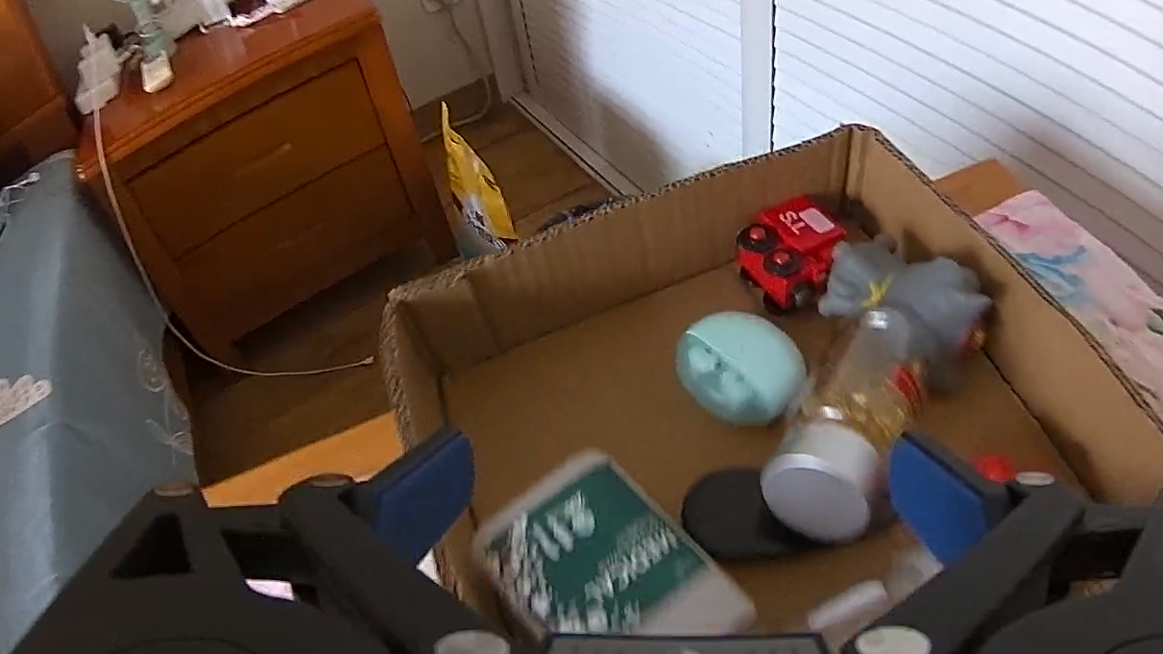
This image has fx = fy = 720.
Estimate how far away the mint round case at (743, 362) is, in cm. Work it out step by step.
Actual span ≈ 4.9 cm
Endpoints: (701, 406), (779, 327)
Span in pixels = √((779 − 701)² + (406 − 327)²) = 111 px
Depth = focal length × actual span ÷ span in pixels = 720 × 4.9 ÷ 111 = 31.8 cm
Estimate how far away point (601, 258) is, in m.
0.335
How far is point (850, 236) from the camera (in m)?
0.383
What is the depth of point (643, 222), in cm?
33.3
